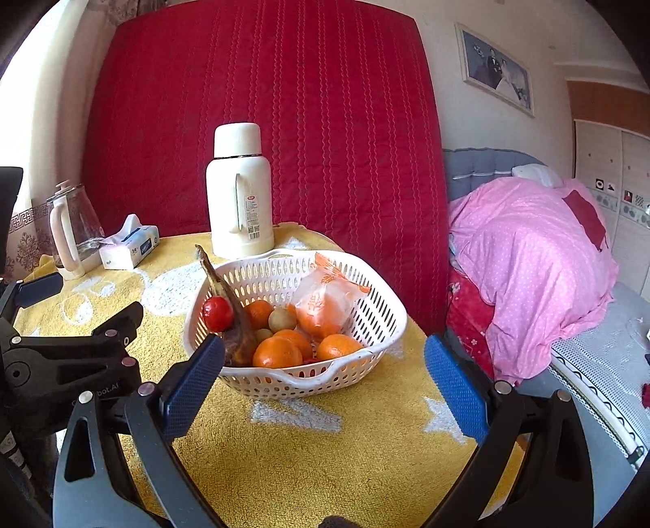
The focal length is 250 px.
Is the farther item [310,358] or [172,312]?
[172,312]

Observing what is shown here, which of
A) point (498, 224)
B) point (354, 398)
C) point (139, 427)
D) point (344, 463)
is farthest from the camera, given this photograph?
point (498, 224)

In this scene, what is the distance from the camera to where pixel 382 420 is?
0.531 feet

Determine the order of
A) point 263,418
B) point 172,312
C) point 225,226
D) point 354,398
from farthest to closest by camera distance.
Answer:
point 225,226 > point 172,312 > point 354,398 > point 263,418

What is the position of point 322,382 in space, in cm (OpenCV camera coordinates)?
(0.0, 6.1, 12.2)

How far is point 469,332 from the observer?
3.179 feet

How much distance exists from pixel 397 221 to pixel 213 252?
31.38 inches

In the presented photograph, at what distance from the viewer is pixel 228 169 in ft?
1.229

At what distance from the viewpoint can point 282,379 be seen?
12.3 cm

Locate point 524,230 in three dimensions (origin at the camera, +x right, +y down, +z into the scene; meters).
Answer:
(0.797, -0.143, 0.741)

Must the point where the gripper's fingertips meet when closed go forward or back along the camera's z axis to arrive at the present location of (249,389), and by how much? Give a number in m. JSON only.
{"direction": "forward", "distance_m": 0.020}

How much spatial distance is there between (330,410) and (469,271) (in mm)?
1130

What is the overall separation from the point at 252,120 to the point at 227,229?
686 millimetres

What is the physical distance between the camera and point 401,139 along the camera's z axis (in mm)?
978

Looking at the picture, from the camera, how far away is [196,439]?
0.447 ft

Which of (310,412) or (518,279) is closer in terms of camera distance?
(310,412)

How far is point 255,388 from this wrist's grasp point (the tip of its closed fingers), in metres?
0.068

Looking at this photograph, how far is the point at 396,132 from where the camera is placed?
0.968 m

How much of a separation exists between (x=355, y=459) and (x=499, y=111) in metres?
2.364

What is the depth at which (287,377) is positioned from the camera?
0.402ft

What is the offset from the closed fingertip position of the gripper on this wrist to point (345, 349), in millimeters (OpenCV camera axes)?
(18, 30, 64)

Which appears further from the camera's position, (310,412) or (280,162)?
(280,162)

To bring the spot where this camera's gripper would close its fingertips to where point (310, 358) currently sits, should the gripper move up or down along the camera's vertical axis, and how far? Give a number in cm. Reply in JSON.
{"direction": "down", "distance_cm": 3.9}

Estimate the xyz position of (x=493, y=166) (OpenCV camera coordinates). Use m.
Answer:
(1.166, -0.678, 1.310)

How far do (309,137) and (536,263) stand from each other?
1010 mm

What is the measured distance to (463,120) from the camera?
4.312 ft

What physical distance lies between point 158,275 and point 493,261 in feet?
3.740
